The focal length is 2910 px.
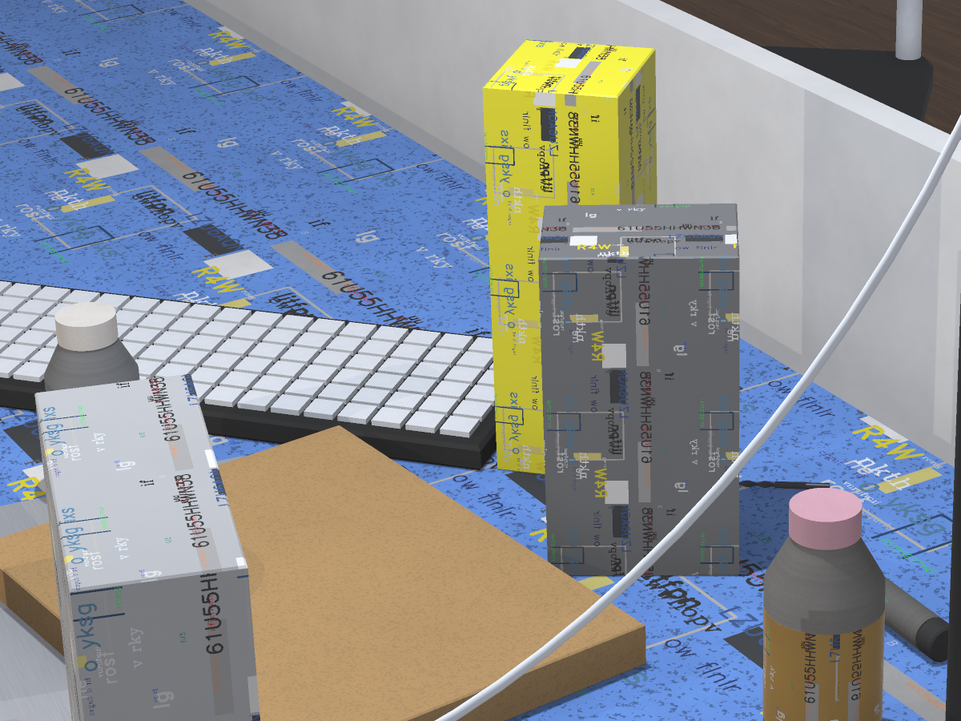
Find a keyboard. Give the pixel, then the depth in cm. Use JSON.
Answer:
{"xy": [280, 371], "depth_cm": 156.9}

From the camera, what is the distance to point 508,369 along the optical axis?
146.5cm

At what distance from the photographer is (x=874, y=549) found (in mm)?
1402

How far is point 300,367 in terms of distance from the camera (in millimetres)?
1573

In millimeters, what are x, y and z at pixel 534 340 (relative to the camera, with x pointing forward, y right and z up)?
(1454, 27, 10)

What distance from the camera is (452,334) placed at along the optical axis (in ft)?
5.262

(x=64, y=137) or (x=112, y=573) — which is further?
(x=64, y=137)

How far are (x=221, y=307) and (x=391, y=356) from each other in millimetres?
127

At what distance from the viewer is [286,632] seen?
1308mm

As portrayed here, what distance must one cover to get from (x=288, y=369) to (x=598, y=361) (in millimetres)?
279

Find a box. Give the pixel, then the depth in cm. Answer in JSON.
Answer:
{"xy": [640, 385], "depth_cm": 134.4}

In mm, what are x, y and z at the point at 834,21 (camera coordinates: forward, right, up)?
(4760, 579, 554)

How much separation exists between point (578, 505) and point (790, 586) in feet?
0.631

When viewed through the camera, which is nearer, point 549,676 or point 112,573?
point 112,573

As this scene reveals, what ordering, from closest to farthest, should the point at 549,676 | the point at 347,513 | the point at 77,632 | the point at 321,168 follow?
the point at 77,632 < the point at 549,676 < the point at 347,513 < the point at 321,168

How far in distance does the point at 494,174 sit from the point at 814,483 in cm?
22.4

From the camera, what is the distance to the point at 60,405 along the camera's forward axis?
3.535 feet

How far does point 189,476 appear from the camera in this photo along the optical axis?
1.022 m

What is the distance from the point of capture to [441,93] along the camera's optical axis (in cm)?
193.8
